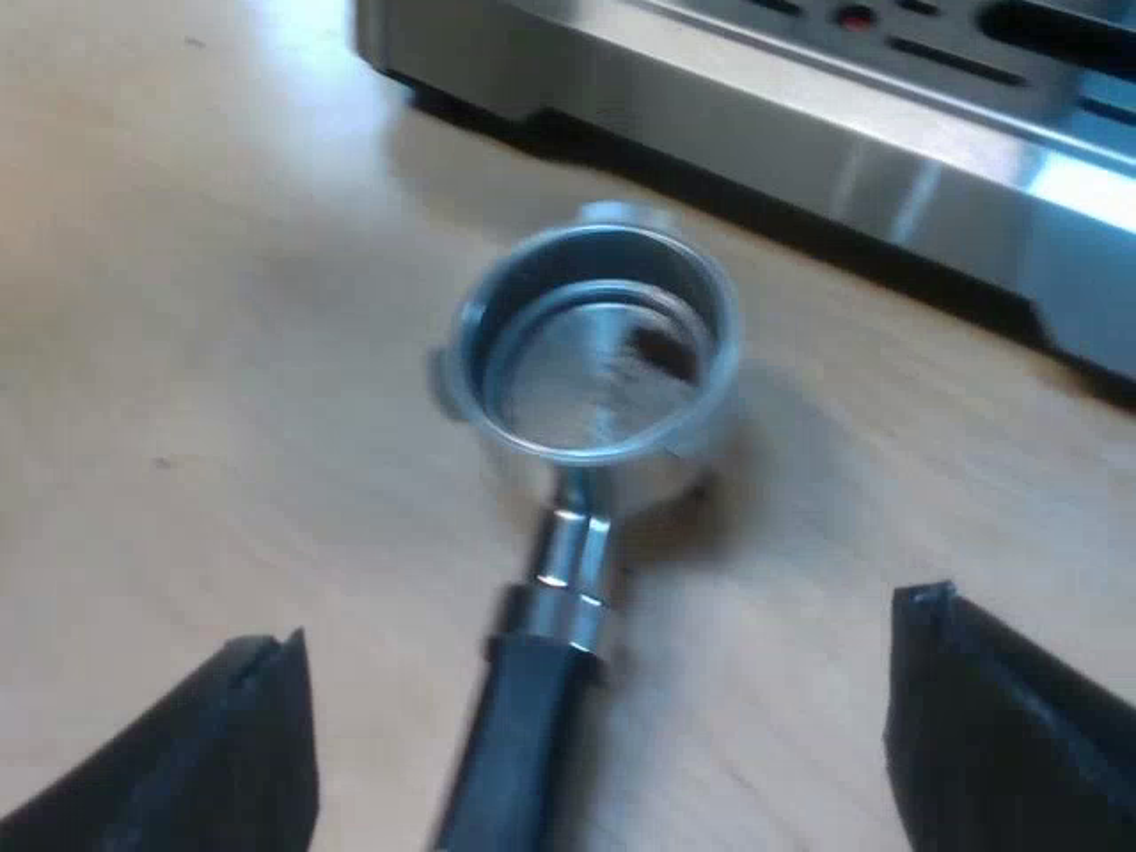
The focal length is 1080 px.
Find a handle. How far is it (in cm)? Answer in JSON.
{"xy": [506, 788], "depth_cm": 20.1}
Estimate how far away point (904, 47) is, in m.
0.272
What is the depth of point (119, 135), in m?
0.377
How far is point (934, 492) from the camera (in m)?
0.264
